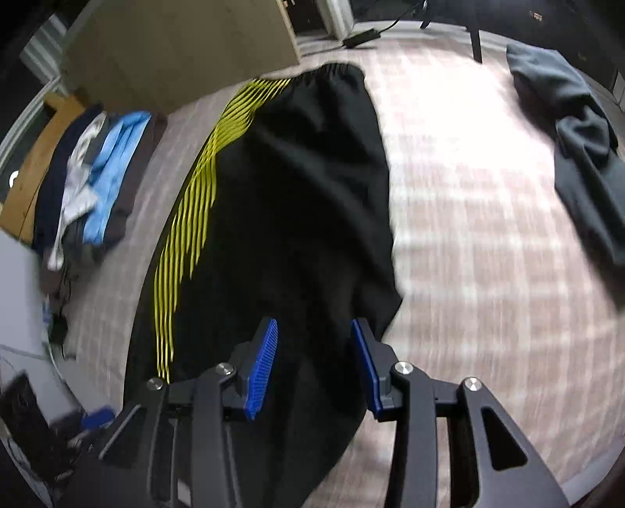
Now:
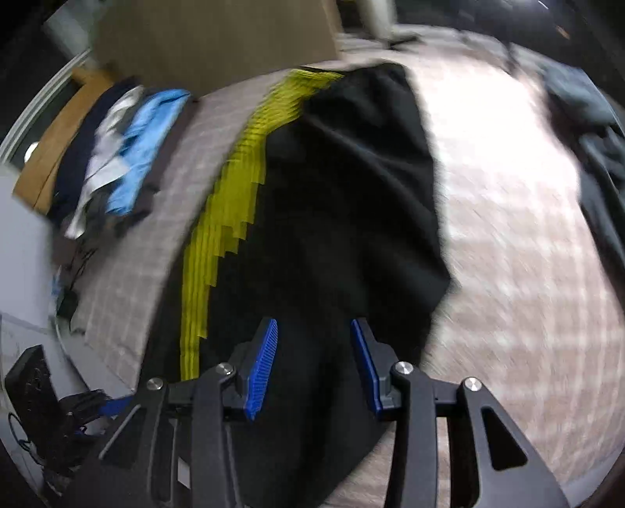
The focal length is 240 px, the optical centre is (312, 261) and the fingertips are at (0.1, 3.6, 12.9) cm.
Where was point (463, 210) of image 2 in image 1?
[421, 211]
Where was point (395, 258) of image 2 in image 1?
[350, 269]
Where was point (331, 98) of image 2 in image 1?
[280, 107]
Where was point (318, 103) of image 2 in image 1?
[268, 114]
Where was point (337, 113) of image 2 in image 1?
[287, 123]
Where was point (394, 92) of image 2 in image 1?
[343, 94]
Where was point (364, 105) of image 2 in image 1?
[313, 112]
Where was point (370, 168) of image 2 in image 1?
[320, 179]
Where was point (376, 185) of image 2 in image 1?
[326, 196]
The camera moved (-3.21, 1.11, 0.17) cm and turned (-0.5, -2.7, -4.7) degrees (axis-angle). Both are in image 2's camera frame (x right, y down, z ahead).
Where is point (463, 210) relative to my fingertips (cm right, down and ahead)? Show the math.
In image 1: (421, 211)
Lens distortion: too large to triangulate
Depth ≈ 19.2 cm
Right of the camera ≈ 14.4 cm
Down from the camera ≈ -4.9 cm
From the fingertips = (right, down, depth) − fingertips = (14.4, -4.9, 19.2) − (0.1, 3.6, 12.9) = (14.3, -8.5, 6.3) cm
Would the fingertips close on that exact spot? no
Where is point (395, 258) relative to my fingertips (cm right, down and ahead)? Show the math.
In image 1: (350, 269)
Lens distortion: too large to triangulate
Depth ≈ 16.4 cm
Right of the camera ≈ 5.9 cm
Down from the camera ≈ -0.2 cm
From the fingertips = (right, down, depth) − fingertips = (5.9, -0.2, 16.4) − (0.1, 3.6, 12.9) = (5.8, -3.8, 3.5) cm
Would the fingertips close on that exact spot? no
